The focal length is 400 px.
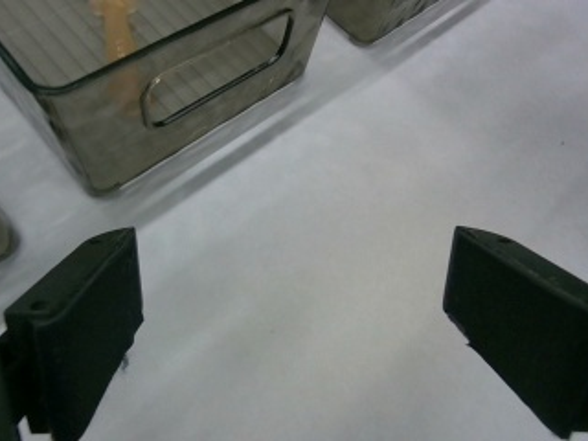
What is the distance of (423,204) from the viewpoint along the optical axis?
0.229 meters

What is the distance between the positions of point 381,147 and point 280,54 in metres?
0.080

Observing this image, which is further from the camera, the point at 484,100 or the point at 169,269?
the point at 484,100

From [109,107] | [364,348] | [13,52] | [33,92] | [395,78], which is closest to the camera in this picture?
[33,92]

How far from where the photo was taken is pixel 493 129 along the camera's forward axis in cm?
26.5

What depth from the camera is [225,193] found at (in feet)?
0.673

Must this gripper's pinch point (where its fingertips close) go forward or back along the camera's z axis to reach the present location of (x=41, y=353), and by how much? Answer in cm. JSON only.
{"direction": "back", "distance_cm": 5.5}

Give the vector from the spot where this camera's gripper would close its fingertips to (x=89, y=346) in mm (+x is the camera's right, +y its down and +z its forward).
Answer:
(-38, 16, -44)

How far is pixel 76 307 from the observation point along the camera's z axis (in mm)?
65

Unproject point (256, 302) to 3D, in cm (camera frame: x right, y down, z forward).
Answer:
(-1.8, 3.8, 18.6)

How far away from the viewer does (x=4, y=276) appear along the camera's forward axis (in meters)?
0.165

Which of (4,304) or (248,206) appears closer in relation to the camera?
(4,304)

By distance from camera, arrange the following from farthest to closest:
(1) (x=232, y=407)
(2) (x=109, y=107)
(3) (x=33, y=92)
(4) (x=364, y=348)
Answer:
(4) (x=364, y=348)
(1) (x=232, y=407)
(2) (x=109, y=107)
(3) (x=33, y=92)

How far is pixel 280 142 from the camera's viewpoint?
0.741 ft

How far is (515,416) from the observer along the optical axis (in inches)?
7.53

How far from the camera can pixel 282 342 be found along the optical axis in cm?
18.1

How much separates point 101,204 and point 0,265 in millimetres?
50

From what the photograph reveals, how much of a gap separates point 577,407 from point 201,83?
21.4cm

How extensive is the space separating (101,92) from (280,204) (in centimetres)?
10.3

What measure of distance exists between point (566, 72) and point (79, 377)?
1.187 ft

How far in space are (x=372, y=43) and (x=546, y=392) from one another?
0.252 meters

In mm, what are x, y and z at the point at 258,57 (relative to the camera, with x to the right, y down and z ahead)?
(-22, -100, 244)

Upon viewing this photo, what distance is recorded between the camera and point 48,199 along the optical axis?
0.183 metres

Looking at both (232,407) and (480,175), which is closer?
(232,407)

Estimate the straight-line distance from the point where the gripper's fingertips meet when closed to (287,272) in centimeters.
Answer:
8.3

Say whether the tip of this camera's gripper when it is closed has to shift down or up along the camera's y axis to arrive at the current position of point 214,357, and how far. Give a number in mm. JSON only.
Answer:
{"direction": "down", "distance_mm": 52}

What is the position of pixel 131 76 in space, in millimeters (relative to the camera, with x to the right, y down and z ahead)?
(-58, -52, 138)
